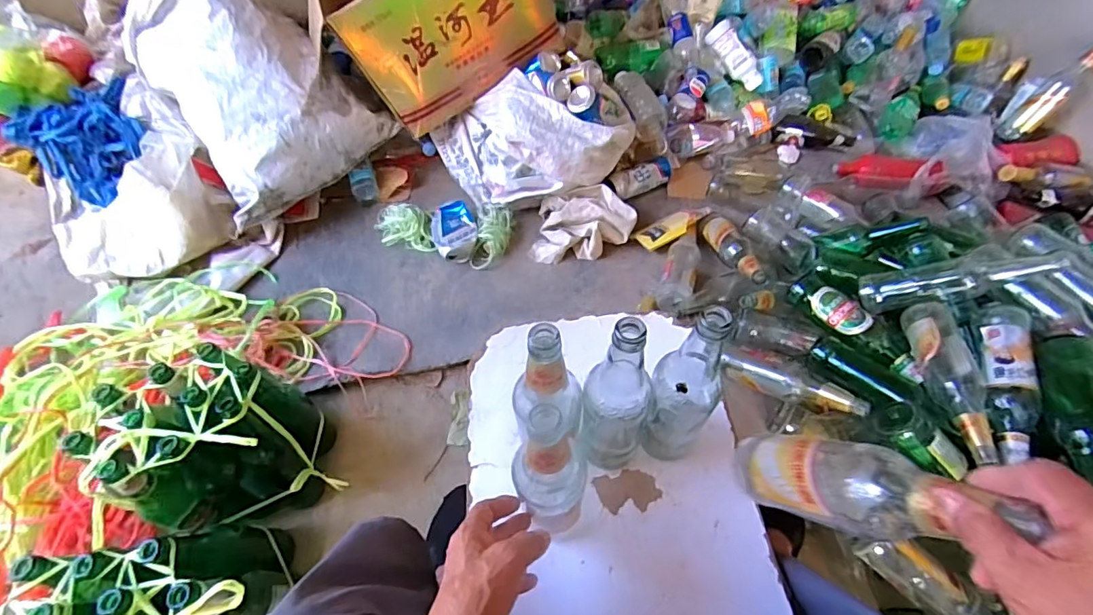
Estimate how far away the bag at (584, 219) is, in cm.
111.2
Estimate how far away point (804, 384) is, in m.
0.843
